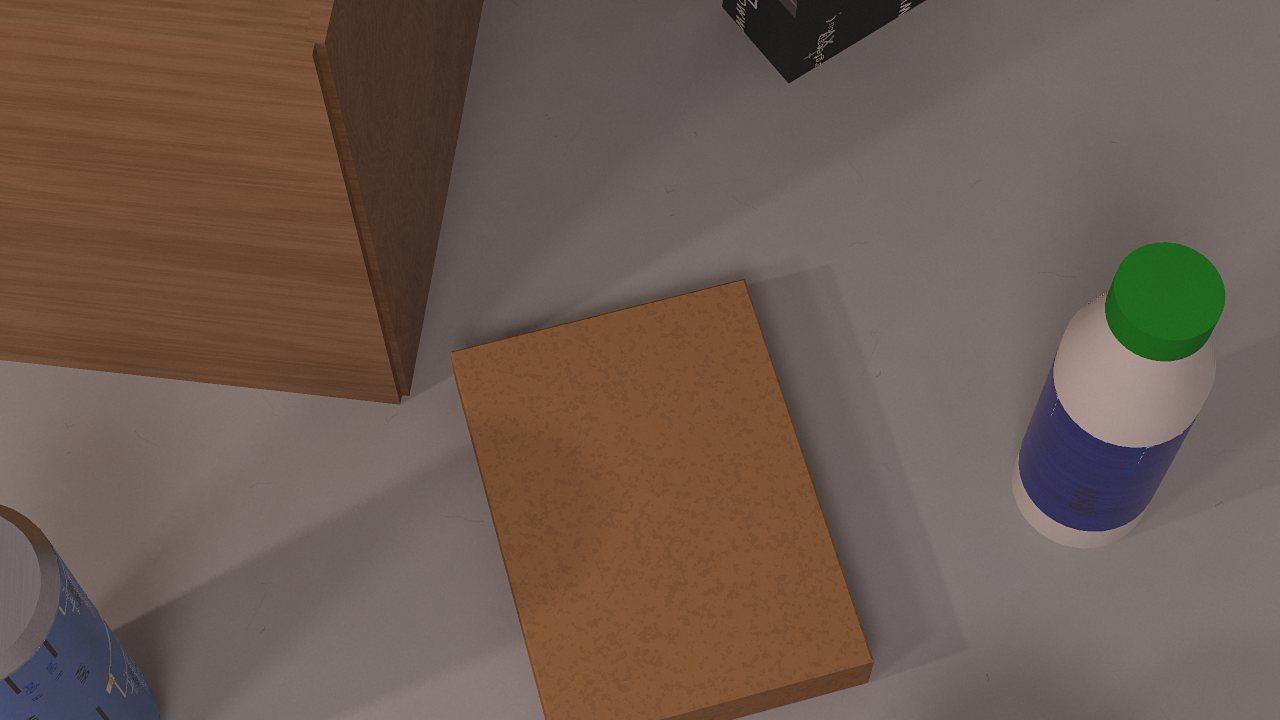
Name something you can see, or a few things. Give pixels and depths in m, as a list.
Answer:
- bottle (1120,397): 0.607 m

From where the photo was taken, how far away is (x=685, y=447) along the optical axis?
0.690 meters

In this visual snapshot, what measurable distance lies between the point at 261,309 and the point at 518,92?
0.498 feet

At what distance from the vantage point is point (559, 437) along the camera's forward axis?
692 mm

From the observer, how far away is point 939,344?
731 mm

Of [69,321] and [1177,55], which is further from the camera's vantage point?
[1177,55]

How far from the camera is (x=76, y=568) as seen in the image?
69.8cm

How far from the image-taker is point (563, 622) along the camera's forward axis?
66.5cm

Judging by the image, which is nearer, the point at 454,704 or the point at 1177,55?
the point at 454,704

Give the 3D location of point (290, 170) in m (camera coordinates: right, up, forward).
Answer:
(-0.095, 0.052, 0.589)

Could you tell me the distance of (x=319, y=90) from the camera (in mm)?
550

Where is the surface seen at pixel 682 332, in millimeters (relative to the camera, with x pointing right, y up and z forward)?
(14, 9, 708)

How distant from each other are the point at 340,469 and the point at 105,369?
0.088 m

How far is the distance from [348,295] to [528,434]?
0.256 ft

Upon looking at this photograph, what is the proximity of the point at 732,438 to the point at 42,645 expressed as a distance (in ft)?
0.768

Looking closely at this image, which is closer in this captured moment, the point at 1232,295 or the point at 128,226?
the point at 128,226

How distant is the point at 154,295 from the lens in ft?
2.199

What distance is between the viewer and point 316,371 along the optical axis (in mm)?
707
